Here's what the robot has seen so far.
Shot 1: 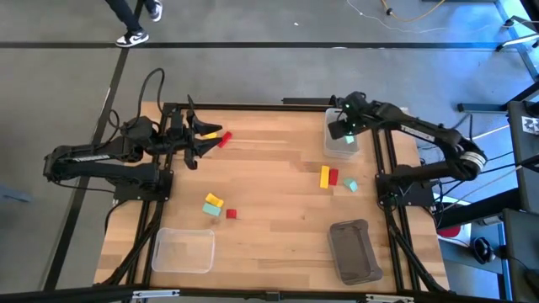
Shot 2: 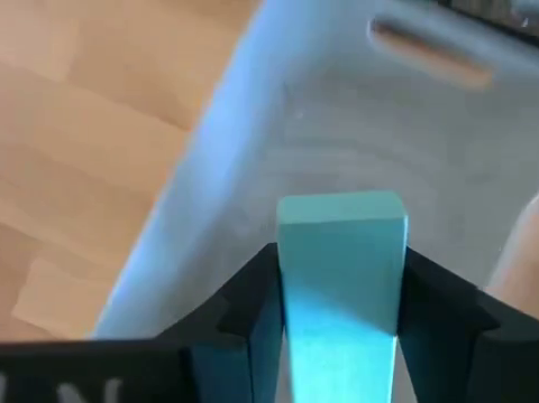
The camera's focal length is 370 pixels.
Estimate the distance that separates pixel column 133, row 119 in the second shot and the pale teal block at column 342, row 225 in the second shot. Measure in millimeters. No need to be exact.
144

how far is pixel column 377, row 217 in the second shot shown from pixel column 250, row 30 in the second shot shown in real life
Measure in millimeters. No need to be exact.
140

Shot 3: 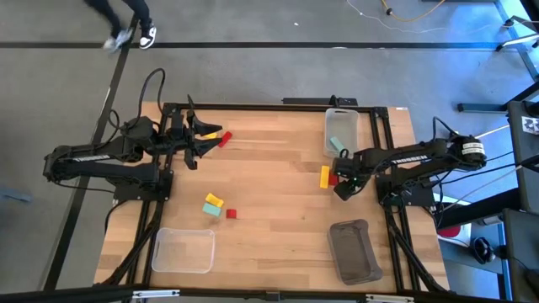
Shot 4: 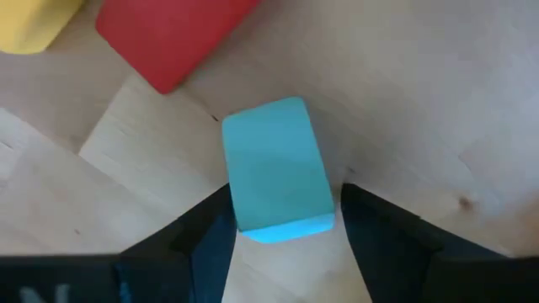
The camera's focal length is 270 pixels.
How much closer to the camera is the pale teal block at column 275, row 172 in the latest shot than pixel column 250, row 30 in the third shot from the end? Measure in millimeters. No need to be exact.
95

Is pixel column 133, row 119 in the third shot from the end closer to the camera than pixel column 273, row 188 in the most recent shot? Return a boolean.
false

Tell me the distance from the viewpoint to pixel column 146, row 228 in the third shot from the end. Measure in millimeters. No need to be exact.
176

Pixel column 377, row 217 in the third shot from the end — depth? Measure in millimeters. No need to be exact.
77

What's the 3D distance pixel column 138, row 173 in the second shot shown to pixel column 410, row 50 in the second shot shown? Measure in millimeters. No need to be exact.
154

